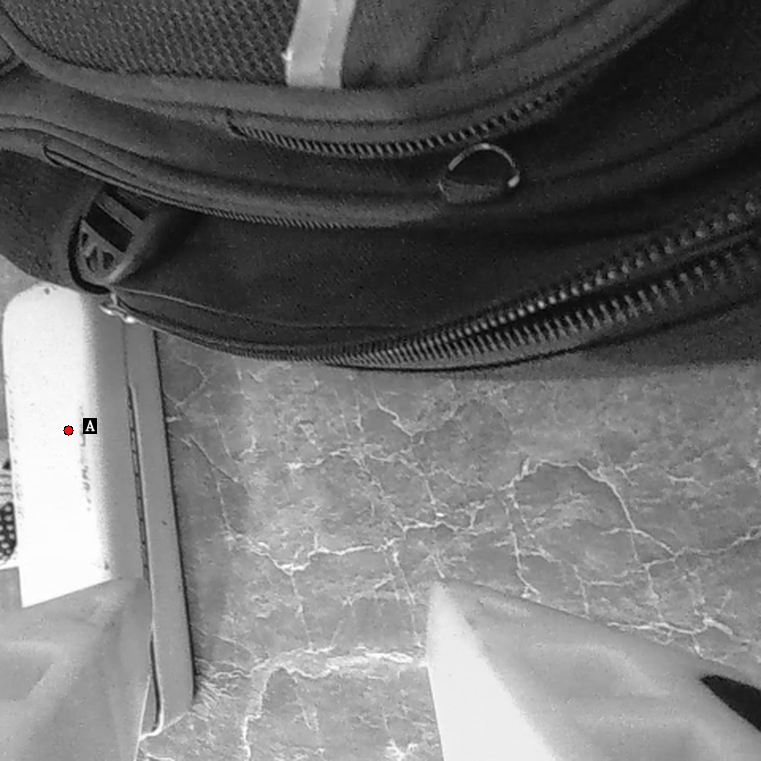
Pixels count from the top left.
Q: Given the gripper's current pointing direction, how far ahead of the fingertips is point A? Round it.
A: 12 cm
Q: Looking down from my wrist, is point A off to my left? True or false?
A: True
